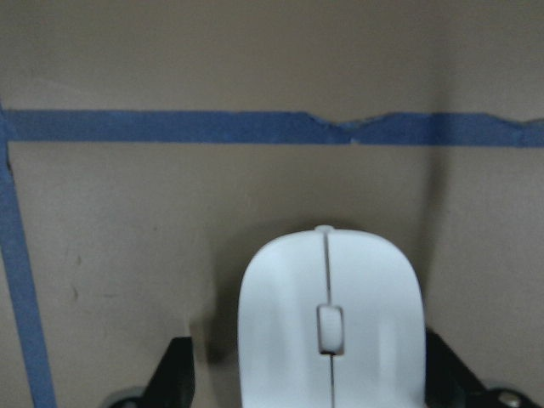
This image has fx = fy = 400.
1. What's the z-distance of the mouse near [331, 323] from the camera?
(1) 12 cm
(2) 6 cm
(1)
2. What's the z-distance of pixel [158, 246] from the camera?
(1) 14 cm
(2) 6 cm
(1)
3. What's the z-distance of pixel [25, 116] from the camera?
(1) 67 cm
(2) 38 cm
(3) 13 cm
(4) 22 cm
(3)
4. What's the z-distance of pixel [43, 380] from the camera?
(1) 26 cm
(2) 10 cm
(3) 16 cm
(3)
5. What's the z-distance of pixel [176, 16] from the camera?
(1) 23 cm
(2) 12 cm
(2)
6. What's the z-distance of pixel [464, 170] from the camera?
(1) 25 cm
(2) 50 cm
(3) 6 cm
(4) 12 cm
(4)
